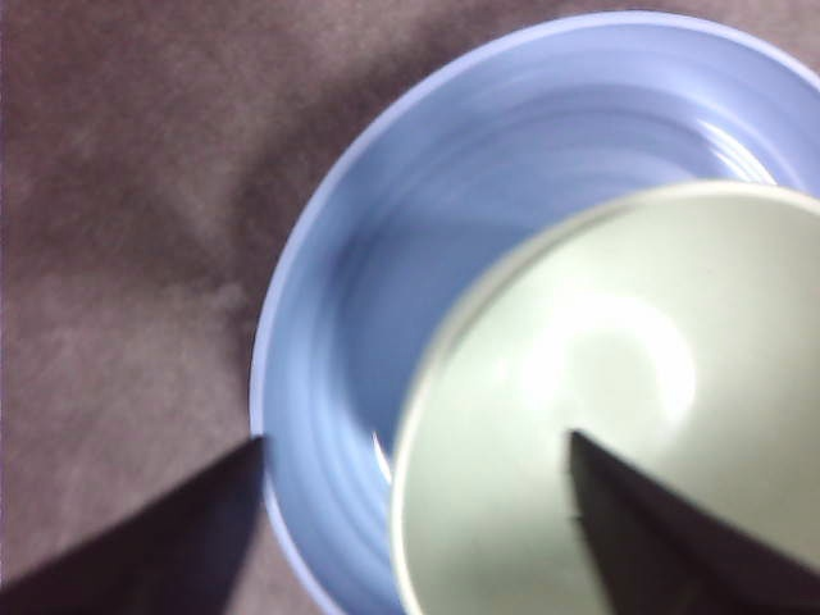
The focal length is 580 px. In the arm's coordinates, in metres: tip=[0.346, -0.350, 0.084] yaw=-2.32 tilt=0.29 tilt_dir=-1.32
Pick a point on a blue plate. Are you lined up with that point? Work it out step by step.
Blue plate: at (570, 114)
Spot straight below the gripper: (397, 389)
Gap right in the image ≈ 0.050 m
Gap up in the image ≈ 0.077 m
Image right, in the arm's axes = (cos(yaw), sin(yaw)) = (cos(-2.32), sin(-2.32)) = (-0.681, -0.732)
Image up, in the arm's axes = (-sin(yaw), cos(yaw)) = (0.732, -0.681)
Move = gap right × image right + gap up × image up = 0.050 × (-0.681, -0.732) + 0.077 × (0.732, -0.681) = (0.022, -0.089) m
Goal = tip + move = (0.346, -0.350) + (0.022, -0.089) = (0.368, -0.439) m
Distance to move = √(0.022² + (-0.089)²) = 0.092 m
Lined up (within 0.02 m)? 0.092 ≥ 0.02, so no
